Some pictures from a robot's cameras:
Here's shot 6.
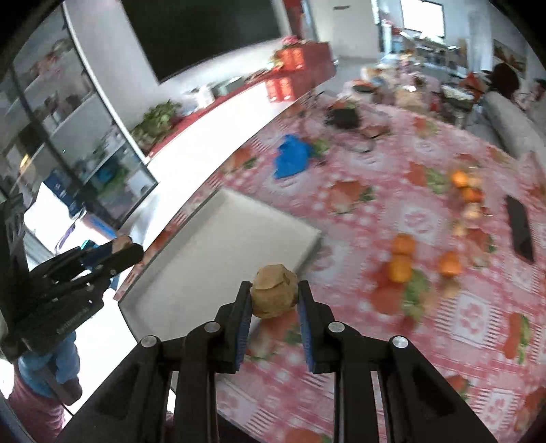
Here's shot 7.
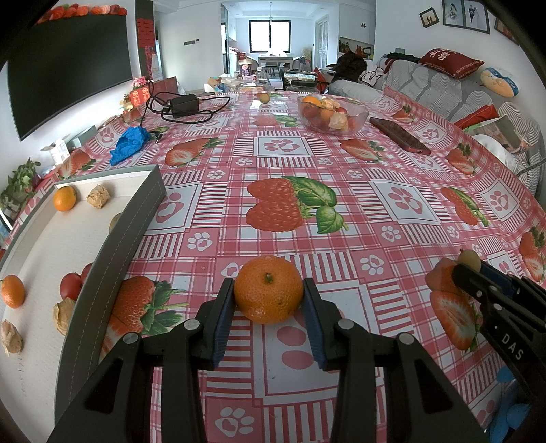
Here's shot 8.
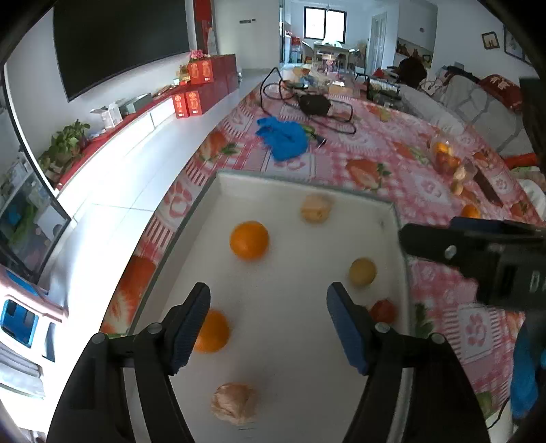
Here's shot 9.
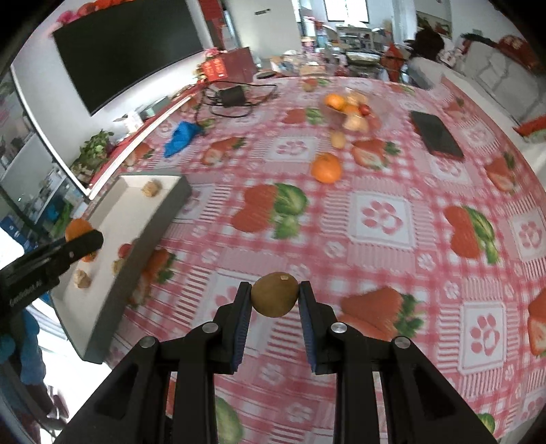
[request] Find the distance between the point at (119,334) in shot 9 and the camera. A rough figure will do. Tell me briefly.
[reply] Approximately 7 in.
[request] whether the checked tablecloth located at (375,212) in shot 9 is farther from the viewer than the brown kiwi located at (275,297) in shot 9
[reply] Yes
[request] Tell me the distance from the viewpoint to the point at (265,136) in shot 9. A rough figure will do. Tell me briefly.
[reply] 13 in or so.
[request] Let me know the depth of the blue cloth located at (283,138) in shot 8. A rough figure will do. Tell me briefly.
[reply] 13 in from the camera.
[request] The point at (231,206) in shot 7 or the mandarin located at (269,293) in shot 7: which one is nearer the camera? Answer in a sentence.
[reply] The mandarin located at (269,293) in shot 7 is closer to the camera.
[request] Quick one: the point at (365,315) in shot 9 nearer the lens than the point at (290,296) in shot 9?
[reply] No
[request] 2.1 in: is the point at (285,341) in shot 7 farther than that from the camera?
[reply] Yes
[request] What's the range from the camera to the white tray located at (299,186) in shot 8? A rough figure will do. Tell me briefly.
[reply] Roughly 9 in.
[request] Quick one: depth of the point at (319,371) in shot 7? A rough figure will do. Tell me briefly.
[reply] 4 in.
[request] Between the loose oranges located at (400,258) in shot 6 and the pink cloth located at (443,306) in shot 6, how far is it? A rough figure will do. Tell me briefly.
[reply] Roughly 4 in.
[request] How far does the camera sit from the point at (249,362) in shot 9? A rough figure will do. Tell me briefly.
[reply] 6 in from the camera.
